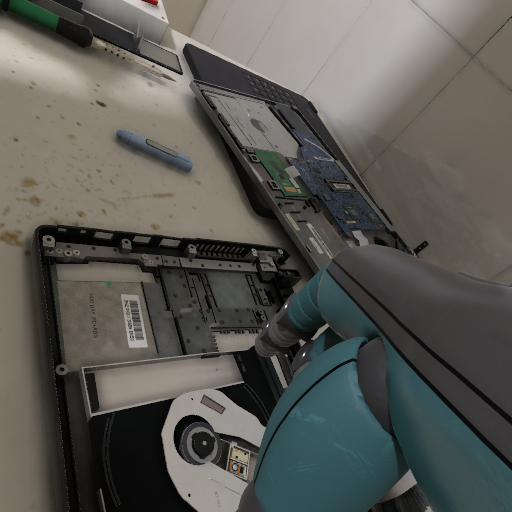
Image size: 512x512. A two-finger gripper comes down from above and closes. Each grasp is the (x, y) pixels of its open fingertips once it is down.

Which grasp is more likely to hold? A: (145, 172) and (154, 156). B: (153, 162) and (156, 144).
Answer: B

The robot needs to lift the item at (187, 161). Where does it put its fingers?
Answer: [[150, 164], [157, 141]]

